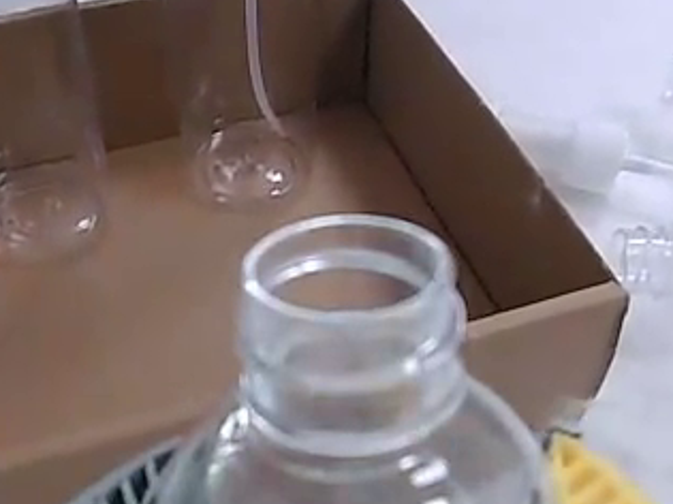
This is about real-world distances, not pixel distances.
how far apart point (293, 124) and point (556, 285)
Around 0.113 m
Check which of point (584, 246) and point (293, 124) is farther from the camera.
Point (293, 124)
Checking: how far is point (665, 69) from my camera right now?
Around 0.366 m
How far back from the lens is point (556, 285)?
Around 0.242 m
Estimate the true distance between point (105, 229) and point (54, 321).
Around 0.036 m
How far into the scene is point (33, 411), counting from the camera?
Around 0.246 m
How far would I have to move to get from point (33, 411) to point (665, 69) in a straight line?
Around 0.257 m
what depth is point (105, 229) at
Around 0.292 m
